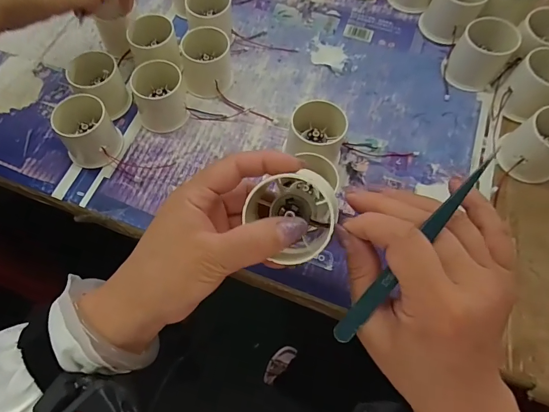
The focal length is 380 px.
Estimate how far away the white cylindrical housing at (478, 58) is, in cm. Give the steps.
Edges: (504, 19), (453, 86)
Real size across the line of sight: about 8.6 cm
Size in pixels = sqrt((504 - 453)^2 + (86 - 19)^2) = 84 px
Distance from the camera = focal length * real size / size in pixels = 380 * 8.6 / 84 = 38.9 cm
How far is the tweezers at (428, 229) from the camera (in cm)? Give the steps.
Edges: (498, 149), (335, 339)
Real size across the line of sight: about 13.4 cm
Size in pixels = sqrt((498 - 335)^2 + (339 - 149)^2) = 250 px
Distance from the camera = focal length * real size / size in pixels = 380 * 13.4 / 250 = 20.4 cm
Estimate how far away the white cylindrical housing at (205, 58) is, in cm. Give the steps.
Edges: (205, 26), (205, 98)
Real size across the line of sight: about 7.8 cm
Size in pixels = 98 - 26 = 72 px
Distance from the camera = focal length * real size / size in pixels = 380 * 7.8 / 72 = 41.2 cm
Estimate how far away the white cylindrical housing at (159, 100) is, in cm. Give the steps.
Edges: (159, 59), (159, 133)
Real size across the line of sight: about 7.6 cm
Size in pixels = 133 - 59 = 74 px
Distance from the camera = focal length * real size / size in pixels = 380 * 7.6 / 74 = 39.0 cm
